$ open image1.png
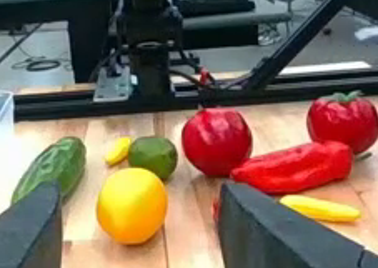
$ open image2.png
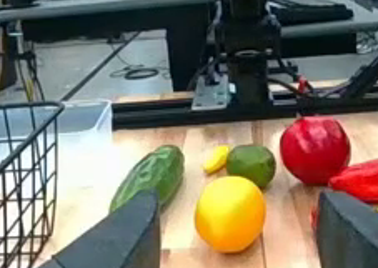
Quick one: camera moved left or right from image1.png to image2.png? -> Left.
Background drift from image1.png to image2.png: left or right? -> Right.
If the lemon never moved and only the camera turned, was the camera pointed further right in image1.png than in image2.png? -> Yes.
